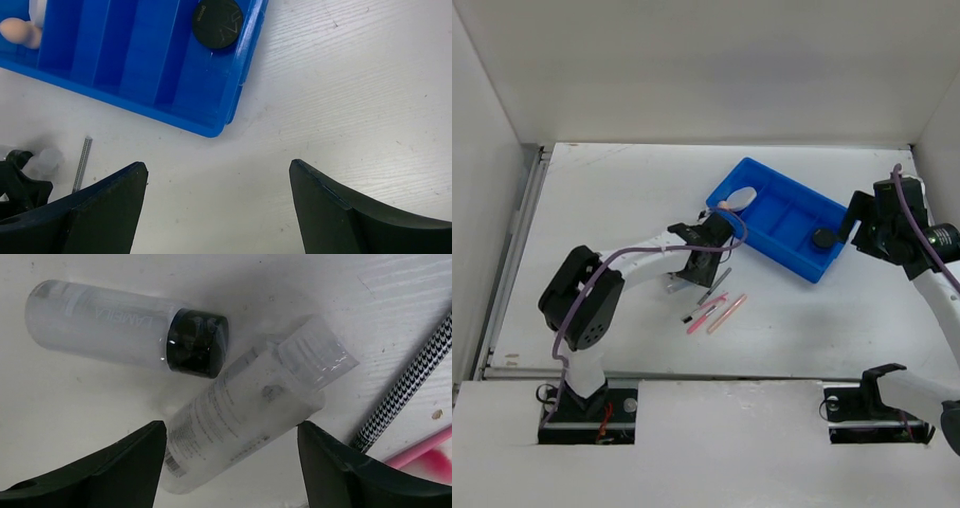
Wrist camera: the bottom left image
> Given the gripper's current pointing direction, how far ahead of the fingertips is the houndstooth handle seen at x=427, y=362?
Approximately 1.2 centimetres
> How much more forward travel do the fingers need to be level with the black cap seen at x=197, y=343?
Approximately 1.8 centimetres
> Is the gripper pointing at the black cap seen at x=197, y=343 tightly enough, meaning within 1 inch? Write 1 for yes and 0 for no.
0
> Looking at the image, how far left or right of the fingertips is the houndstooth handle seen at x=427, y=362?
Right by 8.7 centimetres
